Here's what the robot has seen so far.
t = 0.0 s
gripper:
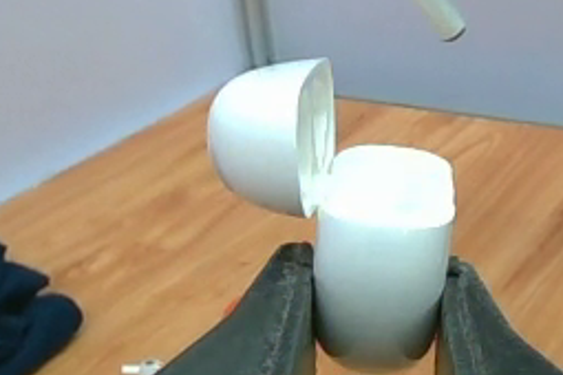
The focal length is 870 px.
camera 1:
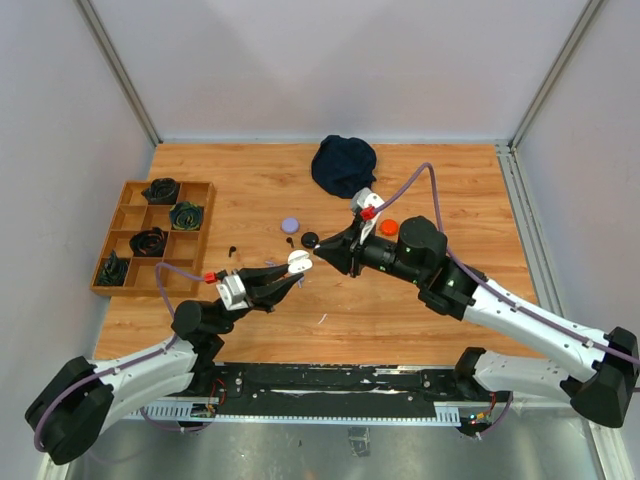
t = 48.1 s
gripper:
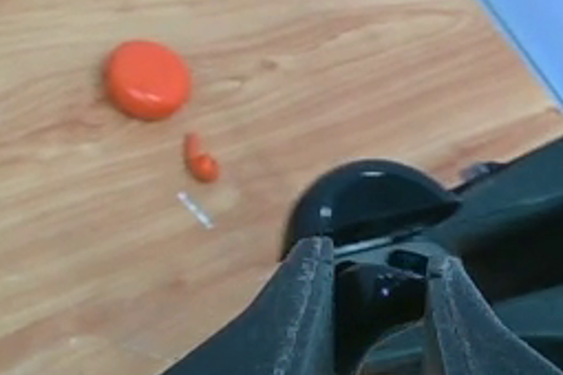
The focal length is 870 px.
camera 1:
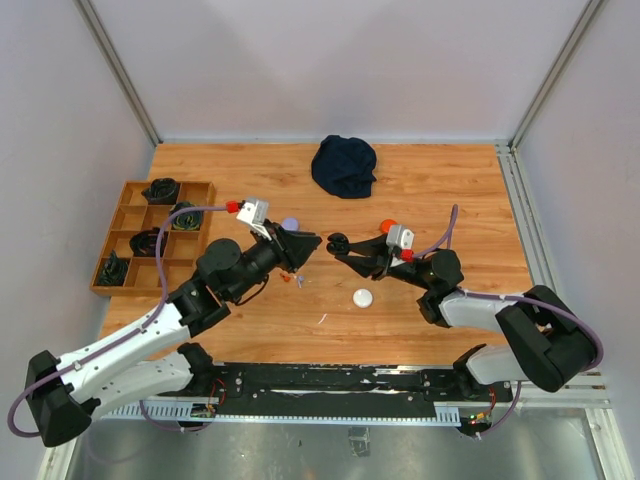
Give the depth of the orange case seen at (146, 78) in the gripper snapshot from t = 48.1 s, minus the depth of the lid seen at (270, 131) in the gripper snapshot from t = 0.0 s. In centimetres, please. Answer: 36.1
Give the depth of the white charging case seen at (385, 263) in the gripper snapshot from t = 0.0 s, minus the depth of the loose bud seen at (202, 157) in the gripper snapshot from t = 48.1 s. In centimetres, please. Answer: -36.9
